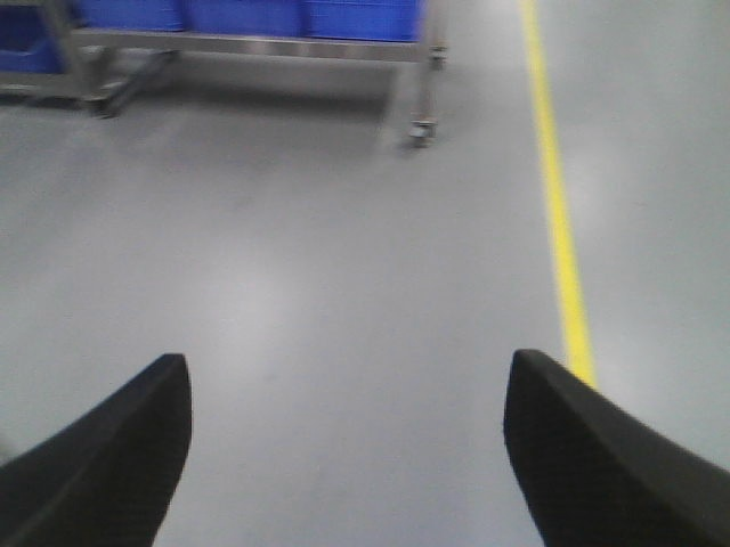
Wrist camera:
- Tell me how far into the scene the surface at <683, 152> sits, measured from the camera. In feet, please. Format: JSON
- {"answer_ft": 6.9}
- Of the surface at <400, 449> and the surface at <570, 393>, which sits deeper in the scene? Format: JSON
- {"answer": "surface at <400, 449>"}
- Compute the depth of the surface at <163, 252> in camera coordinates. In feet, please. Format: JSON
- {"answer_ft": 5.8}
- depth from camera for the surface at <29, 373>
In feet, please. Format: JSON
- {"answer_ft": 4.7}
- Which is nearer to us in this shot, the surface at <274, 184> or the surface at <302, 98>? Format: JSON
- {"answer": "surface at <274, 184>"}
